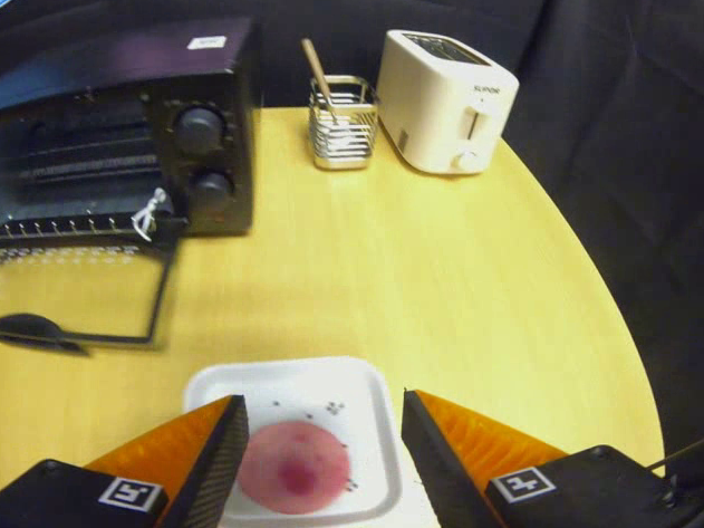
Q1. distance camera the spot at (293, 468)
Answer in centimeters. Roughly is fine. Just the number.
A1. 22

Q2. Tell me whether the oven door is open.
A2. Yes, it's open.

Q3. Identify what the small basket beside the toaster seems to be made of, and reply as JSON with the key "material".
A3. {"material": "metal"}

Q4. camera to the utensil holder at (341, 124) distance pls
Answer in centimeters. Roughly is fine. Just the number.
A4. 41

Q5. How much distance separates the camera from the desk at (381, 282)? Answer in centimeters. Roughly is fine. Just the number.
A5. 35

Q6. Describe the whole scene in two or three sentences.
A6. A yellowish tabletop with a curved edge holds a black toaster oven with its door down, a small wire basket and a cream-white toaster. In front is a white tray with a round pink item on it, between two black and orange gripper fingers. Dark fabric hangs behind and beside the table.

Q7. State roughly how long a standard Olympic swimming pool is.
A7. 50 metres

